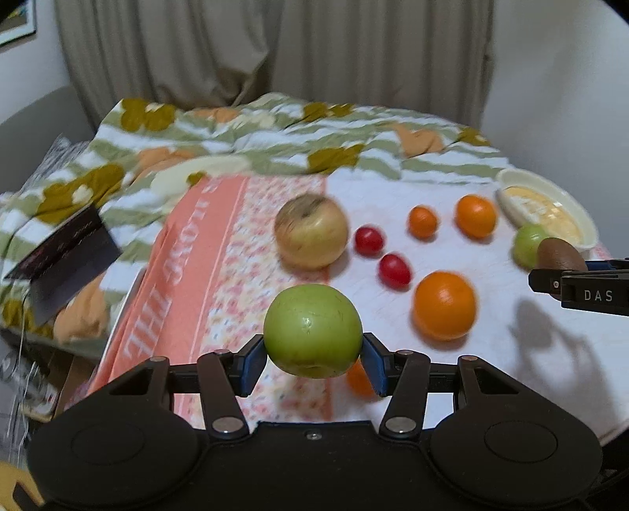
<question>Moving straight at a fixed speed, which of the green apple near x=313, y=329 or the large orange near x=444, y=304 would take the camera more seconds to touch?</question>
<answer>The large orange</answer>
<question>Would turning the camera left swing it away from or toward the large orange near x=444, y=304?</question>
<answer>Away from</answer>
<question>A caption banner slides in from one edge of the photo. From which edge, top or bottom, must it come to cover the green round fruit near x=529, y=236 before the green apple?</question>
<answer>Top</answer>
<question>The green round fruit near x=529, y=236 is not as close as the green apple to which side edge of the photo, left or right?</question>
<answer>Left</answer>
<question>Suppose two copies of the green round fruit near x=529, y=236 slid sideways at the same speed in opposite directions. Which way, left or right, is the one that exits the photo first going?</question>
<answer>Right</answer>
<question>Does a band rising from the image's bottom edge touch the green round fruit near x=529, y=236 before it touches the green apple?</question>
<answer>No</answer>
